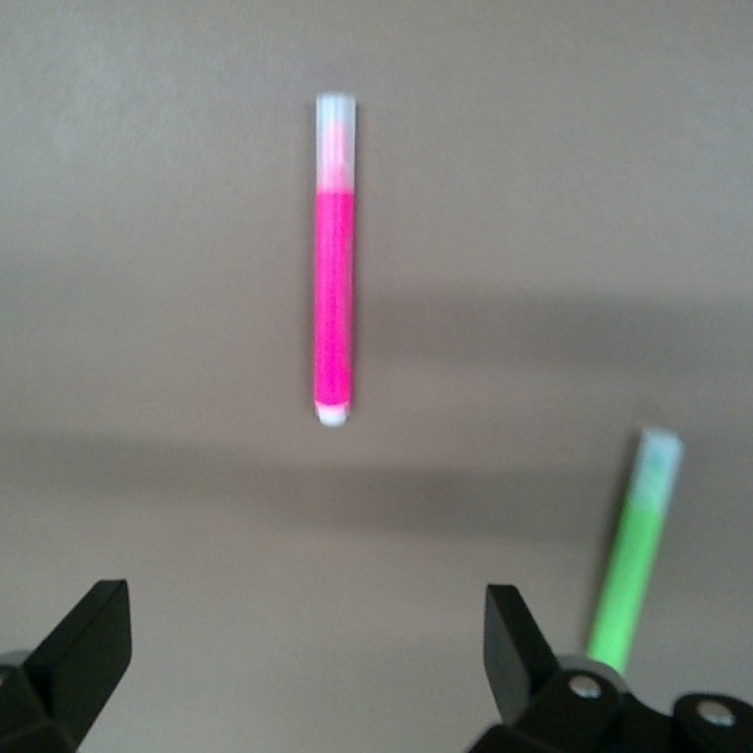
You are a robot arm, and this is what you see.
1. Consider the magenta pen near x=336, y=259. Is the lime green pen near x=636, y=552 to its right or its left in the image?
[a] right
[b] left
[a] right
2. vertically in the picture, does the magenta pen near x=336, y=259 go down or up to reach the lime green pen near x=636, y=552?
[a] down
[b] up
[a] down
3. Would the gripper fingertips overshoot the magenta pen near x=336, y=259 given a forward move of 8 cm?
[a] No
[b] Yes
[a] No
